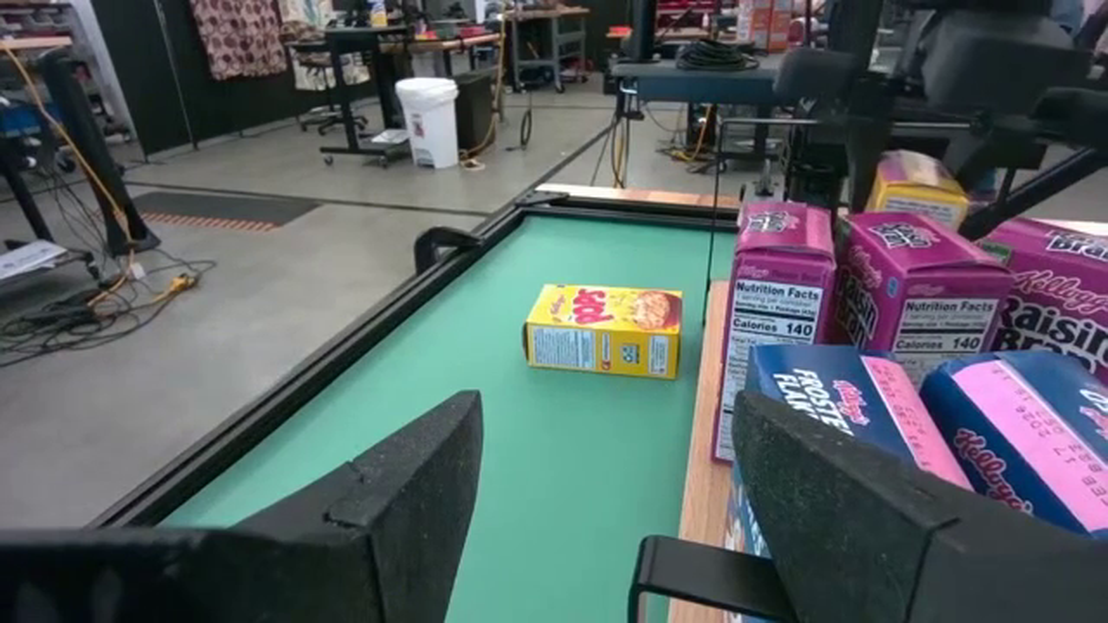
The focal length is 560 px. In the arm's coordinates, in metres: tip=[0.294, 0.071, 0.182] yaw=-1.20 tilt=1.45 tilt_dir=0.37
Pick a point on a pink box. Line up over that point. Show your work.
Pink box: pixel (1056, 258)
Spot straight below the gripper: below the picture
Gap right in the picture ≈ 0.207 m
Gap up in the picture ≈ 0.140 m
Picture right, in the arm's axes = (cos(yaw), sin(yaw)) = (cos(-1.20), sin(-1.20)) = (0.362, -0.932)
Picture up, in the arm's axes = (-sin(yaw), cos(yaw)) = (0.932, 0.362)
Move = gap right × picture right + gap up × picture up = 0.207 × (0.362, -0.932) + 0.140 × (0.932, 0.362) = (0.205, -0.142) m
New position = tip + move = (0.294, 0.071) + (0.205, -0.142) = (0.499, -0.071) m
Distance to move = √(0.205² + (-0.142)²) = 0.249 m
Lined up already (within 0.02 m)? 0.249 ≥ 0.02, so no
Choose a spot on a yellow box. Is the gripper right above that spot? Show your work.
Yellow box: pixel (598, 329)
Spot straight below the gripper: below the picture
Gap right in the picture ≈ 0.015 m
Gap up in the picture ≈ 0.290 m
Picture right, in the arm's axes = (cos(yaw), sin(yaw)) = (cos(-1.20), sin(-1.20)) = (0.362, -0.932)
Picture up, in the arm's axes = (-sin(yaw), cos(yaw)) = (0.932, 0.362)
Move = gap right × picture right + gap up × picture up = 0.015 × (0.362, -0.932) + 0.290 × (0.932, 0.362) = (0.276, 0.091) m
New position = tip + move = (0.294, 0.071) + (0.276, 0.091) = (0.570, 0.162) m
Distance to move = √(0.276² + 0.091²) = 0.291 m
Lined up (within 0.02 m)? 0.291 ≥ 0.02, so no
